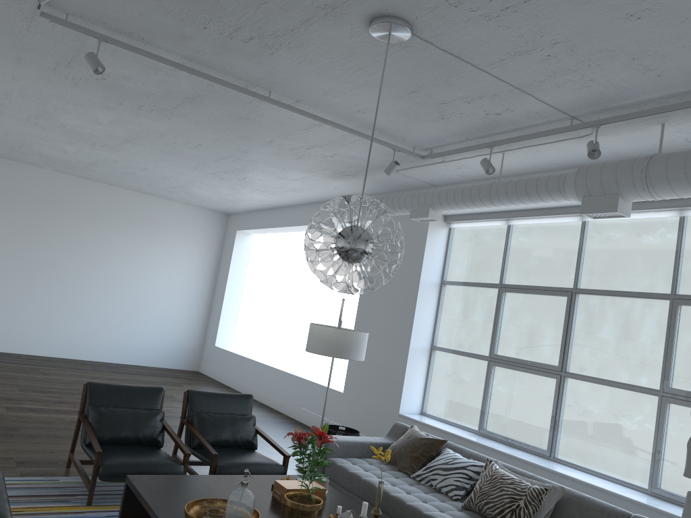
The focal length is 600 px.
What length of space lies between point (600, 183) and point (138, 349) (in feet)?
30.8

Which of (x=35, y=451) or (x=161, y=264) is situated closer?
(x=35, y=451)

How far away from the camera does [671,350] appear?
4.70m

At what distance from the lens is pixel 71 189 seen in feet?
35.0

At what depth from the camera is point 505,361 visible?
19.8 ft

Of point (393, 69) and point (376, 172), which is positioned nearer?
point (393, 69)

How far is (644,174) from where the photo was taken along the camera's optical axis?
13.2ft

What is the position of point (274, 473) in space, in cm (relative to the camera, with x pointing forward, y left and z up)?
(473, 56, -169)

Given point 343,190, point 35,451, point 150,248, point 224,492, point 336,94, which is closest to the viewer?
point 224,492

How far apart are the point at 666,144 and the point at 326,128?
2.79 metres

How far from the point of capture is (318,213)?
335 cm

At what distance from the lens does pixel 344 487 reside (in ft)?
15.2

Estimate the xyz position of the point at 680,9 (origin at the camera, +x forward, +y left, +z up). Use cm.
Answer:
(280, -157, 117)

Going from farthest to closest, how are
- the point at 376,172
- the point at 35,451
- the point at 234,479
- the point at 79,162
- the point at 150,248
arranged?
the point at 150,248 > the point at 79,162 > the point at 376,172 > the point at 35,451 > the point at 234,479

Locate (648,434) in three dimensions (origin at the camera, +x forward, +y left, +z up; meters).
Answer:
(17.70, -8.97, -5.20)

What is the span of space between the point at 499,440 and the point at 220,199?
6630 millimetres

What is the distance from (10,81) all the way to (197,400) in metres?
3.53

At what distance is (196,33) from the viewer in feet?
13.0

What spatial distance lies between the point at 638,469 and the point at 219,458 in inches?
630

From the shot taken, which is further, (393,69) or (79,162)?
(79,162)

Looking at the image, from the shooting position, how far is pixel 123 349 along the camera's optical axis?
1119 cm

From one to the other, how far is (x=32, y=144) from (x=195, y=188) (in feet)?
8.04

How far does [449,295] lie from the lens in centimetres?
1526
